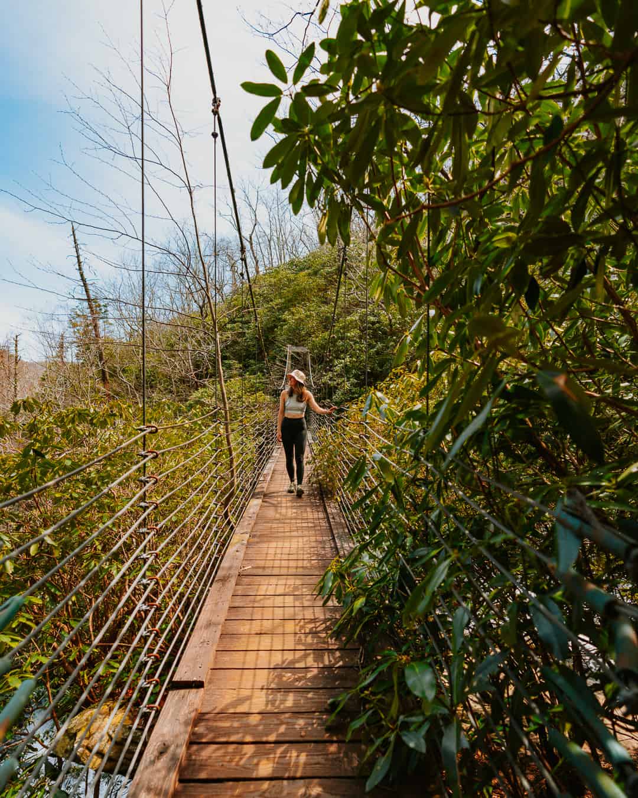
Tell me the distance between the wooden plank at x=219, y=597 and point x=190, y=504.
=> 1.36 m
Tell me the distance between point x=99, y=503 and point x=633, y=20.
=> 3.95 m
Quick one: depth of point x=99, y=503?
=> 3.70 m
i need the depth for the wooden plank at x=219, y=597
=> 3.30 m
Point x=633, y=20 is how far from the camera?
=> 1.24 m
